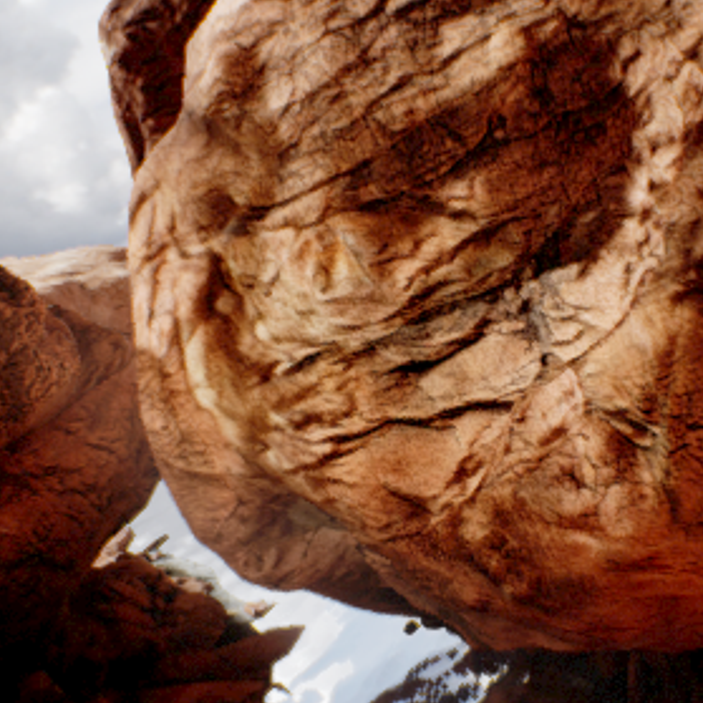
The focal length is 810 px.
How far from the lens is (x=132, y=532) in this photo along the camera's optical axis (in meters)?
79.1

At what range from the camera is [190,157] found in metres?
23.6

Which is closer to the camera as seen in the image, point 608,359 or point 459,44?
point 608,359

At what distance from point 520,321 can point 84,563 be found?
98.9 feet

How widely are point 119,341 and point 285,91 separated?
2331cm

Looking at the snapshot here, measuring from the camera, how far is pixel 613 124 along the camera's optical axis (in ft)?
57.9

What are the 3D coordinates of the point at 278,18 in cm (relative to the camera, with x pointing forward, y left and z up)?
(2176, 174, 847)

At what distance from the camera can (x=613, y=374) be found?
1614cm

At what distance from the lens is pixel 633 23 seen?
17969mm

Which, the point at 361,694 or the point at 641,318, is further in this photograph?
the point at 361,694

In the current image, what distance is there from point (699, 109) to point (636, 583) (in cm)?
1011

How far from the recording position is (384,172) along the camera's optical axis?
786 inches

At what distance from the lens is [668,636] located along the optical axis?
19718 mm

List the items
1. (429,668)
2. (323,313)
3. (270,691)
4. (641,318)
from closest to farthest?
1. (641,318)
2. (323,313)
3. (429,668)
4. (270,691)

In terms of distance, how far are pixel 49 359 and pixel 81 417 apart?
18.8ft

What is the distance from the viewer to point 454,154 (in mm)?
19053

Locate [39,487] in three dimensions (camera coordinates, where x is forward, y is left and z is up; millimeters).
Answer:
(38842, 14307, -6477)

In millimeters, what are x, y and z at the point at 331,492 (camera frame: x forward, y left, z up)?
(20146, 425, -3586)

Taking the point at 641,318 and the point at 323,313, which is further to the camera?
the point at 323,313

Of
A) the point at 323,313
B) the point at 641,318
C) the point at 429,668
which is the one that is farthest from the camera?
the point at 429,668

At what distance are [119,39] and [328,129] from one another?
28.7 m

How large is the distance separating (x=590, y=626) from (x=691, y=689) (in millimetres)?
17423

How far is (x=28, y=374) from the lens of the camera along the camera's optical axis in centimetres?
3507
